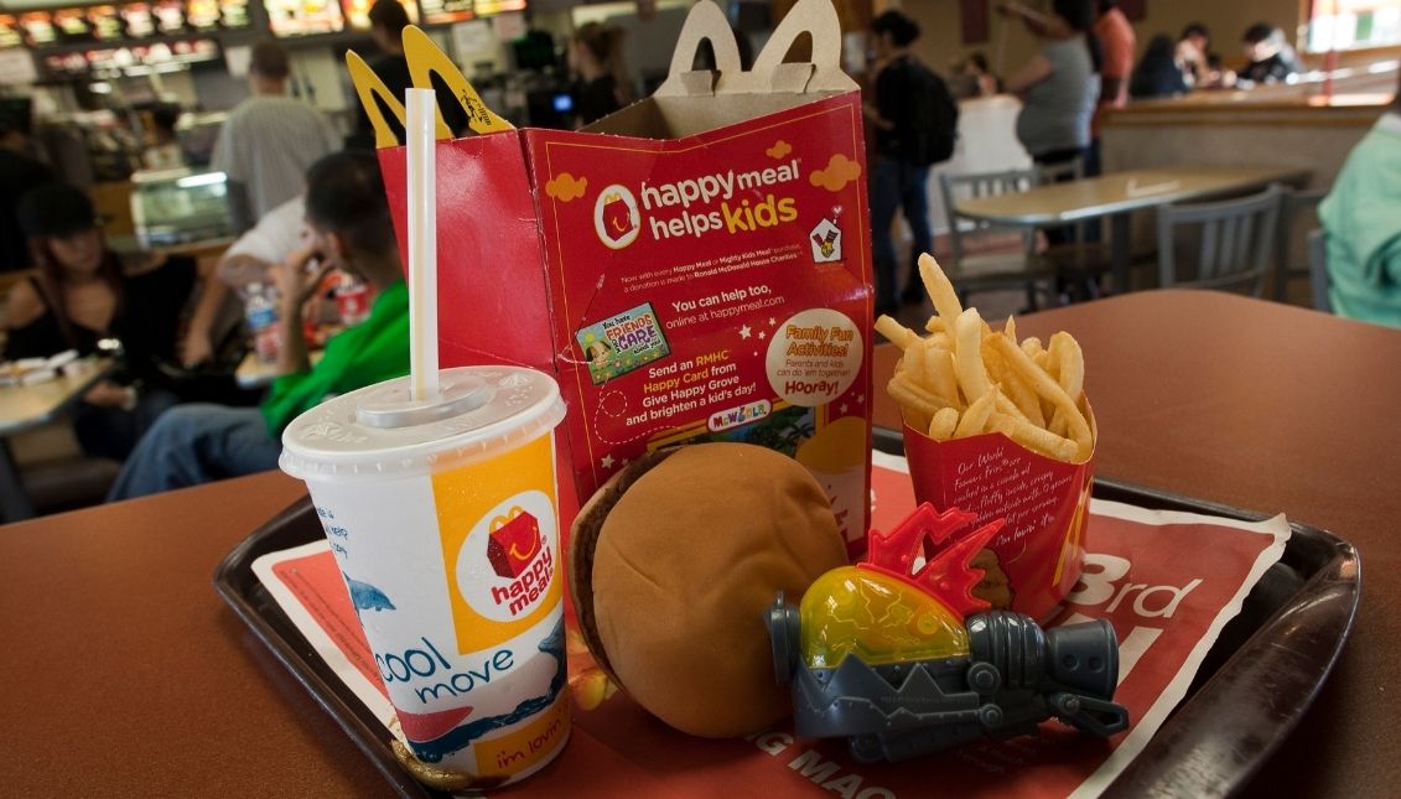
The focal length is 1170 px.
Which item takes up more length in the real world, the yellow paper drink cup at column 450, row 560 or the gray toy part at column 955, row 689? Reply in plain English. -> In real life, the yellow paper drink cup.
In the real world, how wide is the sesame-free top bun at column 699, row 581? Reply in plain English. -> Roughly 93 mm.
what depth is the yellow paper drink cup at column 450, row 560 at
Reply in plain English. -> 352 mm, roughly.
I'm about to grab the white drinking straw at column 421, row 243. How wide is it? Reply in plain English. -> Around 8 mm across.
